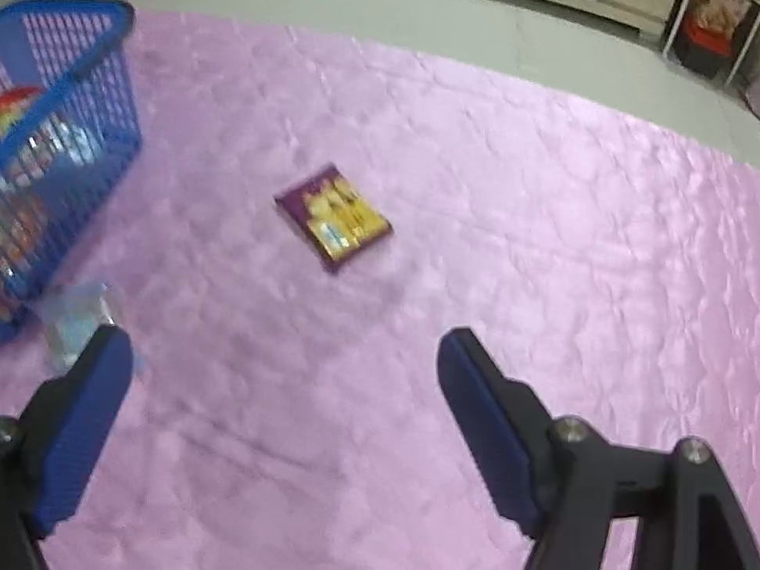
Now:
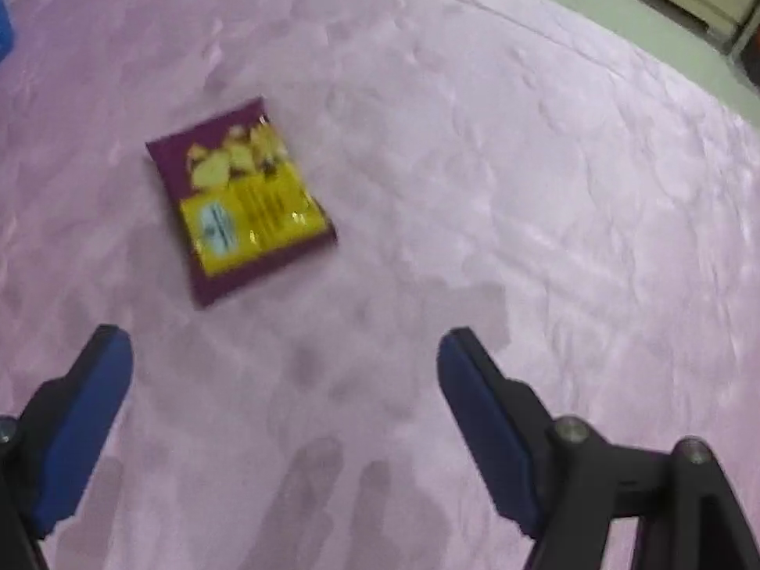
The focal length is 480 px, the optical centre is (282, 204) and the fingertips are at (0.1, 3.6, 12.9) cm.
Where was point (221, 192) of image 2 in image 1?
[328, 216]
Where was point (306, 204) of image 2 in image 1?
[374, 215]
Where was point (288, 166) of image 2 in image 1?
[359, 197]
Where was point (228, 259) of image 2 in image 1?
[342, 249]
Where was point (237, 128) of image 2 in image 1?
[325, 181]
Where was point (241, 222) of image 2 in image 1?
[343, 229]
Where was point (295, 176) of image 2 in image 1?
[365, 202]
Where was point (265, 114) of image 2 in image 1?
[338, 172]
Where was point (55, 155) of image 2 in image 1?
[213, 213]
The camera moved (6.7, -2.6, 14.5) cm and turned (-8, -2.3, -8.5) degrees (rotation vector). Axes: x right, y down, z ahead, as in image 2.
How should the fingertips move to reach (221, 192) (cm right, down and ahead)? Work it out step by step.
In image 1: (328, 216)
Lens distortion: small
Without the rotation = (328, 216) rotated by (8, 2.3, 8.5) degrees = (350, 157)
Parallax in x = 350 − 221 = 129 px
Pixels from centre = 350 − 282 = 68 px
Depth = (focal length × move right − pixels from centre × move ahead) / parallax = (480 × 6.7 − 68 × 14.5) / 129 = (3216 − 986) / 129 = 2230 / 129 = 17.3 cm
Right of the camera = (x − centre x) × depth / focal length = (221 − 282) × 17.3 / 480 = -2.2 cm
Down from the camera = (y − centre y) × depth / focal length = (192 − 204) × 17.3 / 480 = -0.4 cm
From the fingertips = (right, down, depth) − fingertips = (-2.2, -0.4, 17.3) − (0.1, 3.6, 12.9) = (-2.3, -4.0, 4.4) cm
Would the fingertips close on that exact spot? no
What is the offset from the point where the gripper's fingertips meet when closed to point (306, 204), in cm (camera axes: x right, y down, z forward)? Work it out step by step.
In image 1: (374, 215)
Lens distortion: small
Without the rotation = (374, 215) rotated by (8, 2.3, 8.5) degrees = (397, 163)
Parallax in x = 397 − 306 = 91 px
Pixels from centre = 397 − 282 = 115 px
Depth = (focal length × move right − pixels from centre × move ahead) / parallax = (480 × 6.7 − 115 × 14.5) / 91 = (3216 − 1667.5) / 91 = 1548.5 / 91 = 17.0 cm
Right of the camera = (x − centre x) × depth / focal length = (306 − 282) × 17.0 / 480 = 0.8 cm
Down from the camera = (y − centre y) × depth / focal length = (204 − 204) × 17.0 / 480 = 0.0 cm
From the fingertips = (right, down, depth) − fingertips = (0.8, 0.0, 17.0) − (0.1, 3.6, 12.9) = (0.7, -3.6, 4.1) cm
Would the fingertips close on that exact spot? no
